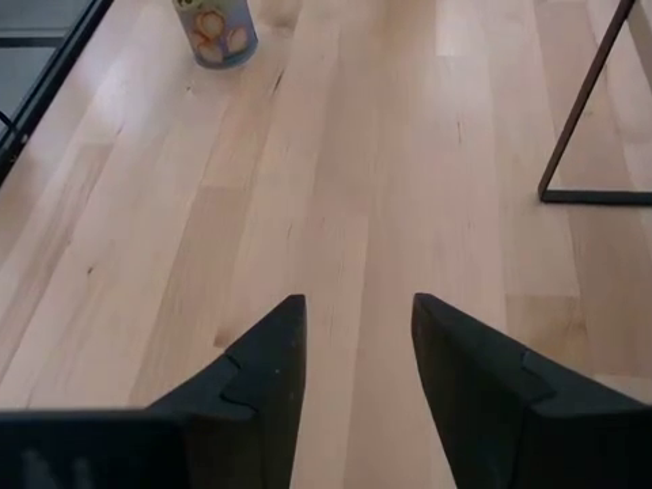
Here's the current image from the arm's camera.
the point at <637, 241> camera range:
0.30 m
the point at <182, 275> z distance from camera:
0.33 m
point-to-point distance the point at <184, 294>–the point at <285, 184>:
0.12 m
